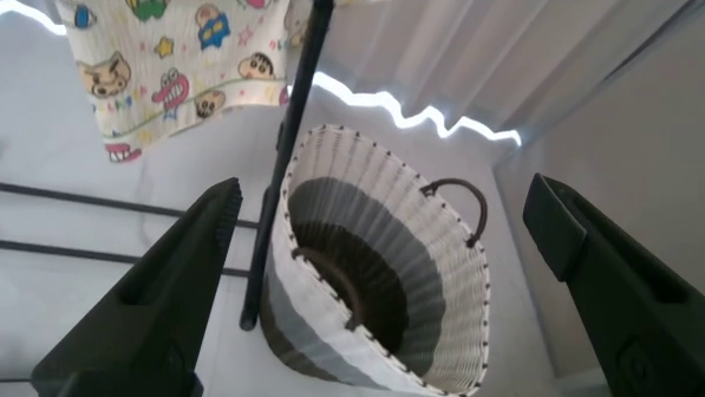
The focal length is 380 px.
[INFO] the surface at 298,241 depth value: 97 cm
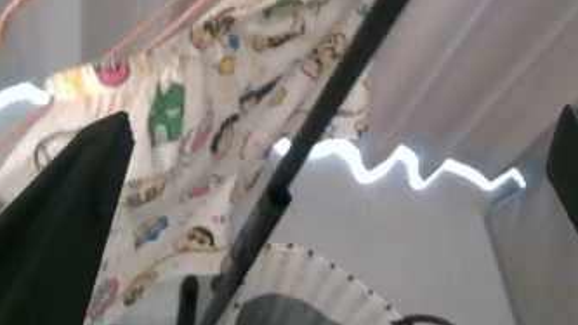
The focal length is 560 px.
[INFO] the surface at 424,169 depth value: 168 cm
